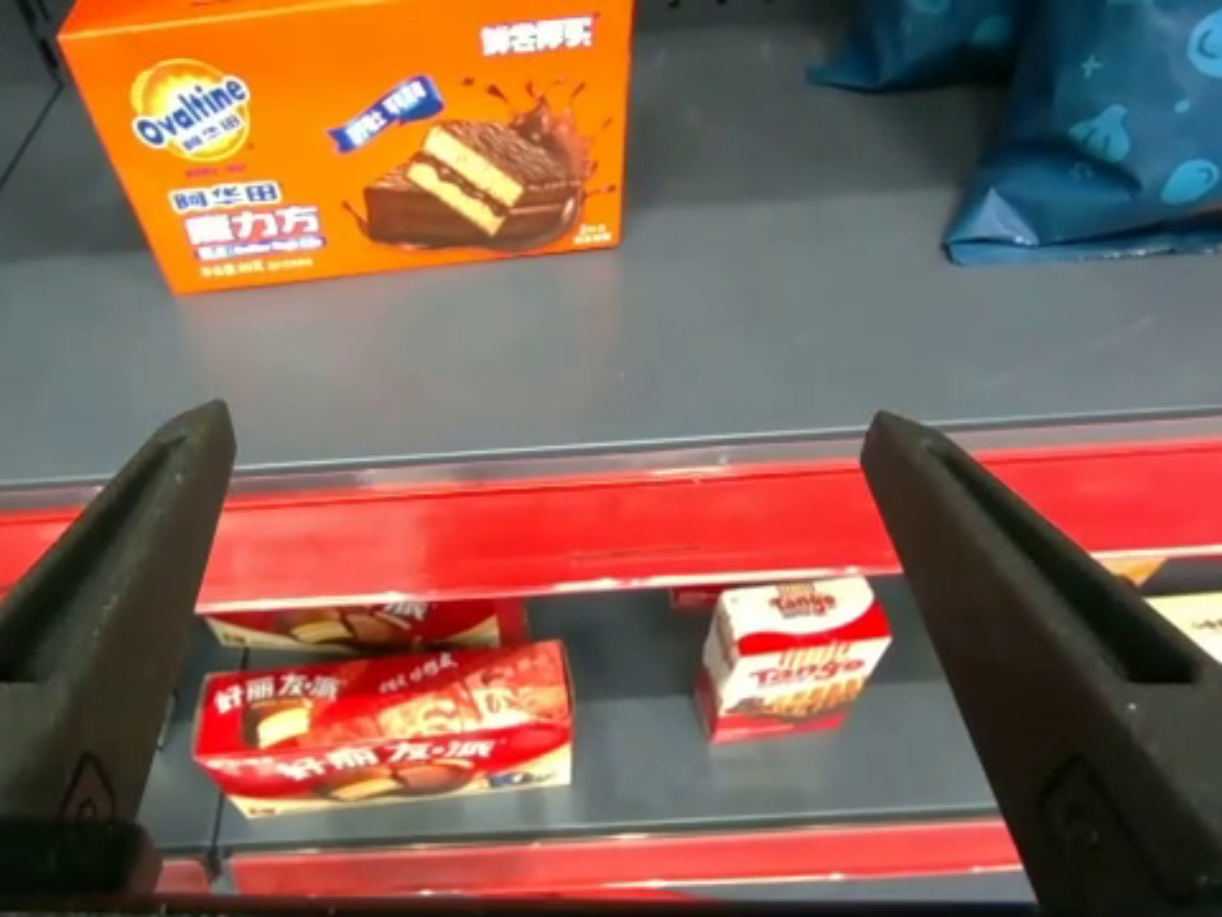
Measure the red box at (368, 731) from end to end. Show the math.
Physical size ≈ 24.0 cm
Endpoints: (193, 749), (571, 712)
Apparent size = √((571 - 193)² + (749 - 712)²) = 380 px
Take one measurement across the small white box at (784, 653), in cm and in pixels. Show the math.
Physical size ≈ 12.4 cm
Endpoints: (703, 668), (891, 635)
Apparent size = √((891 - 703)² + (668 - 635)²) = 191 px
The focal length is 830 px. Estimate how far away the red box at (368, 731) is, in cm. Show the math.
Distance = focal length × physical size / apparent size = 830 × 24.0 / 380 = 52.4 cm
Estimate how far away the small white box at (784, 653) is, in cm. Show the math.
Distance = focal length × physical size / apparent size = 830 × 12.4 / 191 = 53.9 cm
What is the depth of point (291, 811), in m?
0.604
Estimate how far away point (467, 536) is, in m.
0.269
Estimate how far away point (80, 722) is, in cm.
7.5
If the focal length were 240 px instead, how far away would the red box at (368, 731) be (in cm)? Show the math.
Distance = focal length × physical size / apparent size = 240 × 24.0 / 380 = 15.2 cm
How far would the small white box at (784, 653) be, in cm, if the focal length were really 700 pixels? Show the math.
Distance = focal length × physical size / apparent size = 700 × 12.4 / 191 = 45.4 cm
